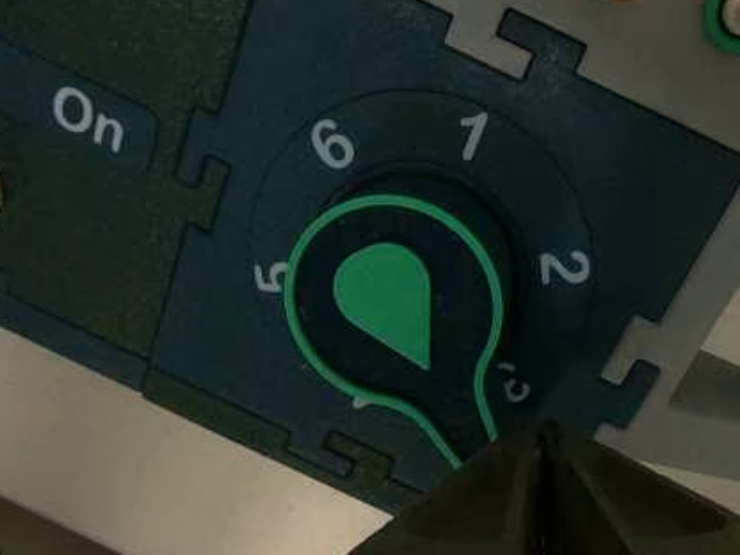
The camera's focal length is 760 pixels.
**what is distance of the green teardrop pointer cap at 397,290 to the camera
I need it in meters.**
Around 0.137 m.

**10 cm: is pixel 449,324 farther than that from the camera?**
Yep.

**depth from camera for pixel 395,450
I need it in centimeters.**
The depth is 17.4 cm.

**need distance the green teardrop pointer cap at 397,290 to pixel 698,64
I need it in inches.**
Somewhere around 2.7 in.

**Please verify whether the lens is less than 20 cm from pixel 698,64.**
Yep.

